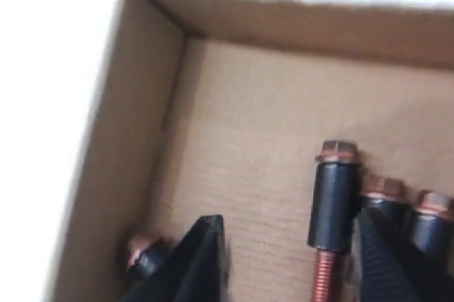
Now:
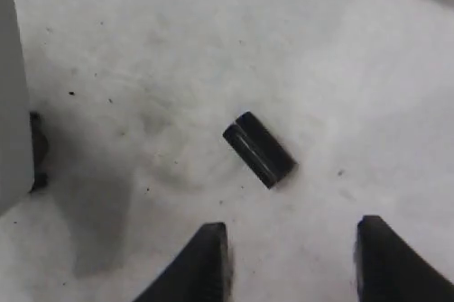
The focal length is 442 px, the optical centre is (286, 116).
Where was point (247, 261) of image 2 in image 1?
out of view
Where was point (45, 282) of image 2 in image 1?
out of view
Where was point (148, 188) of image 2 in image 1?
out of view
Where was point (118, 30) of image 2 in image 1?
out of view
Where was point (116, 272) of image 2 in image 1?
out of view
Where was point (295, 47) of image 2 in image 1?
out of view
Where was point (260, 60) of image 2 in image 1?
out of view
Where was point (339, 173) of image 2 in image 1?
out of view
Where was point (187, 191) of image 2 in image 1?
out of view
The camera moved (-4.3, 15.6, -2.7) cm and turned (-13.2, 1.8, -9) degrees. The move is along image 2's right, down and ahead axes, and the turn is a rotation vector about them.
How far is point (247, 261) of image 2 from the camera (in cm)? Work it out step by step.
Match in image 1: out of view, so can't triangulate
Depth ≈ 22.2 cm
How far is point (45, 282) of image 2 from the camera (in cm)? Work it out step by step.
Match in image 1: out of view, so can't triangulate
Depth ≈ 23.6 cm
